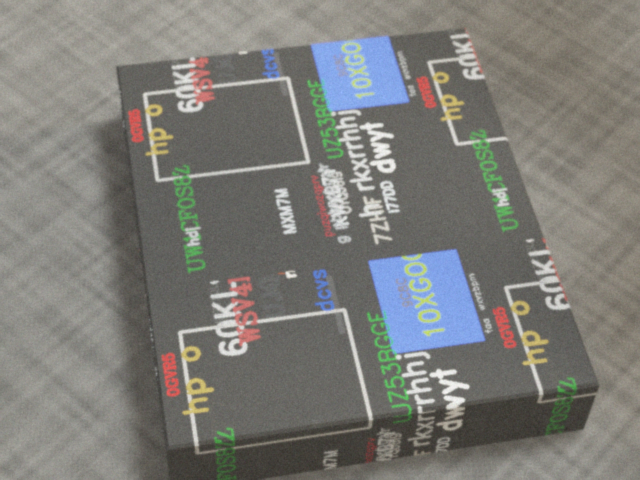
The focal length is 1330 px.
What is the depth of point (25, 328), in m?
0.384
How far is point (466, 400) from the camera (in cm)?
34.5
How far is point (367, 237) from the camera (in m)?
0.378
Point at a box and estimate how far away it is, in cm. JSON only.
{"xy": [341, 260], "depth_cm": 37.3}
